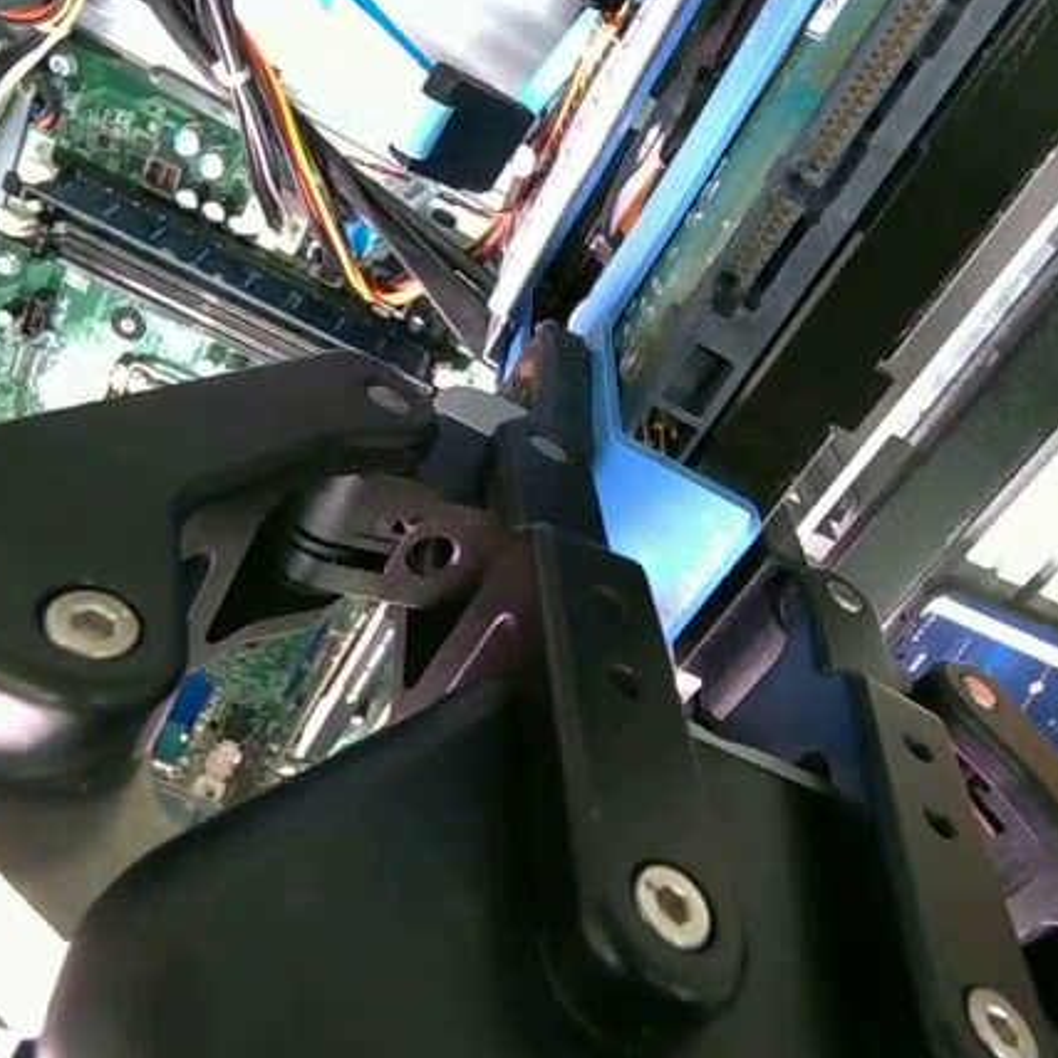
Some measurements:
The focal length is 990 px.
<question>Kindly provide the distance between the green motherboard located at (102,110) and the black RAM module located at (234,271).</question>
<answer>around 6.5 cm</answer>
